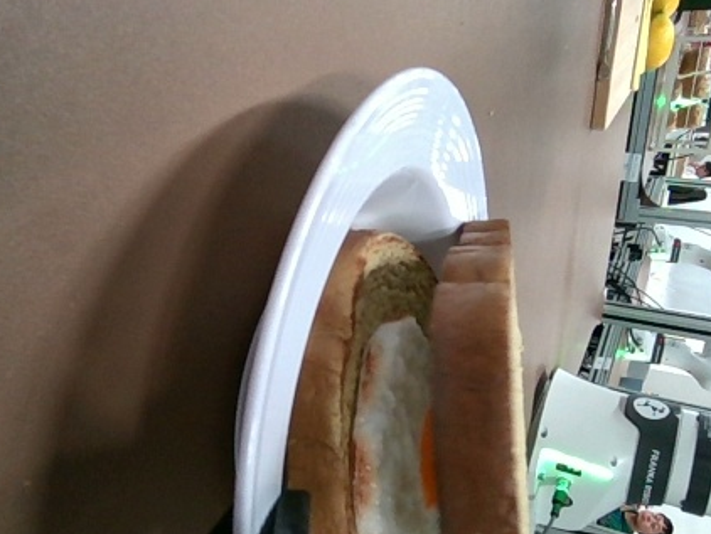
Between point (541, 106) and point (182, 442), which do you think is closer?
point (182, 442)

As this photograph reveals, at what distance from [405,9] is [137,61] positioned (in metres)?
0.150

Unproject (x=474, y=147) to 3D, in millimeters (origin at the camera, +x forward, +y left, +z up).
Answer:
(245, -43, 43)

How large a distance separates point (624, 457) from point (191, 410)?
67.0cm

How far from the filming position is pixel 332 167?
0.149 metres

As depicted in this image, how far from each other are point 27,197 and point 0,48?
0.085 feet

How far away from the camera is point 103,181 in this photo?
0.436 feet

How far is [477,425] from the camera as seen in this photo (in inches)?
6.76

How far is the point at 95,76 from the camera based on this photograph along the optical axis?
12.8 centimetres

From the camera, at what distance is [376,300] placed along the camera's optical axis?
19.7 cm

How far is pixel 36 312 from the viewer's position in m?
0.122

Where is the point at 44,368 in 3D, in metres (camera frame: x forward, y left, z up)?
(0.125, 0.062, -0.020)

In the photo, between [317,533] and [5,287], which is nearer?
[5,287]

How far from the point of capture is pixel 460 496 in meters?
0.170

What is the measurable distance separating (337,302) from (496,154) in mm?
267

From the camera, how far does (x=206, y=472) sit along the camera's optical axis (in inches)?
7.13

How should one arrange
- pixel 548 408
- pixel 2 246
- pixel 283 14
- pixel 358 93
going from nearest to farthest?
pixel 2 246, pixel 283 14, pixel 358 93, pixel 548 408

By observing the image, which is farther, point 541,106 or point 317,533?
point 541,106

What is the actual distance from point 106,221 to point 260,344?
4.2 cm

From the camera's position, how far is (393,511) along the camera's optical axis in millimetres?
183

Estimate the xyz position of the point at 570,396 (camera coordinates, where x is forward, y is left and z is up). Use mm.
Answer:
(772, -249, -152)

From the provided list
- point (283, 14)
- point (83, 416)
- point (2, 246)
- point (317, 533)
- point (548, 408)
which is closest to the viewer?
point (2, 246)

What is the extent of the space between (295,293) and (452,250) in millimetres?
84
